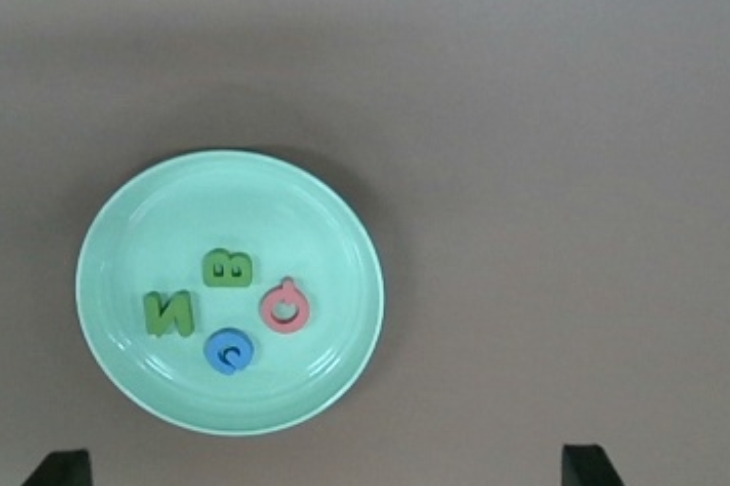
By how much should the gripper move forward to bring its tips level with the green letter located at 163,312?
approx. 36.4 cm
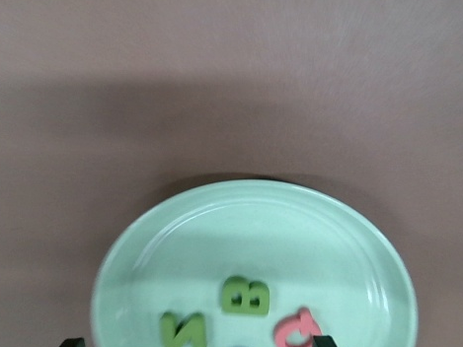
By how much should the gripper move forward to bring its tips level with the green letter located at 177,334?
approx. 9.5 cm
